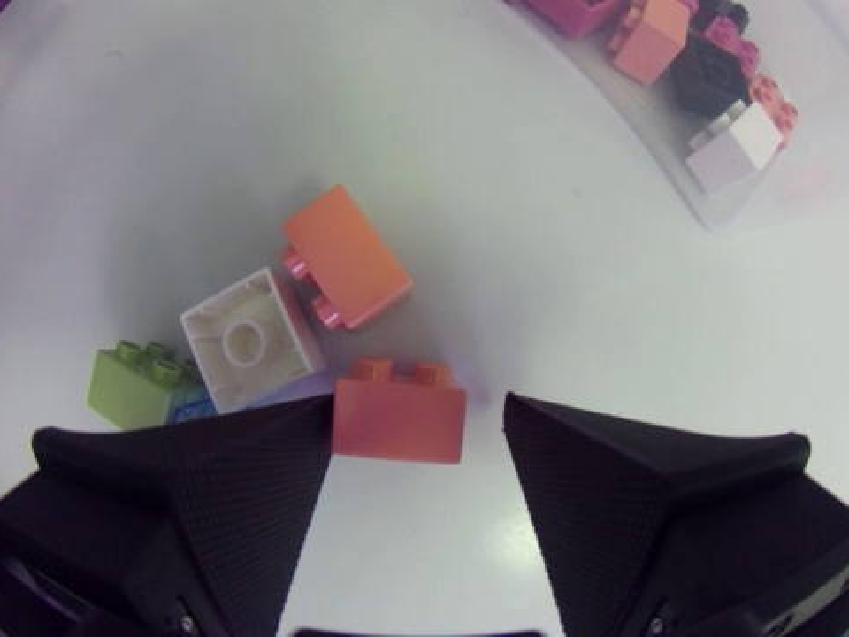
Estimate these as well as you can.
right or left: where does the red-orange brick at (x=400, y=413) have to go to get to the lime-green brick at (x=135, y=383)?
[A] right [B] left
B
When the red-orange brick at (x=400, y=413) is moved to the white brick at (x=248, y=337), does it go right or left in the photo?
[A] left [B] right
A
To bring the lime-green brick at (x=135, y=383) to the orange brick at (x=349, y=257), is the motion to the right or to the left in the image?
[A] right [B] left
A
